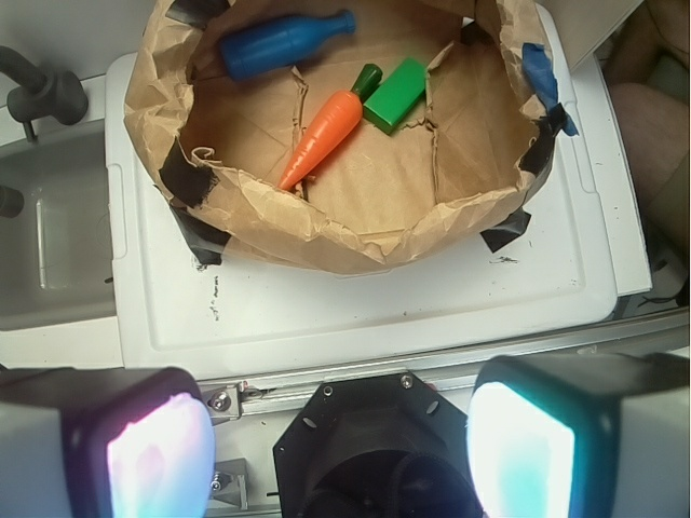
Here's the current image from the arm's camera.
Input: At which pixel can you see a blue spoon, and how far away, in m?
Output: I can't tell, because I don't see any blue spoon.
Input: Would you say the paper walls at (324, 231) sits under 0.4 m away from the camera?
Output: Yes.
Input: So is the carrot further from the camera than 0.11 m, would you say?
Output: Yes.
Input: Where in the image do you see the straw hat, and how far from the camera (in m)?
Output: No straw hat in view, so I can't say.
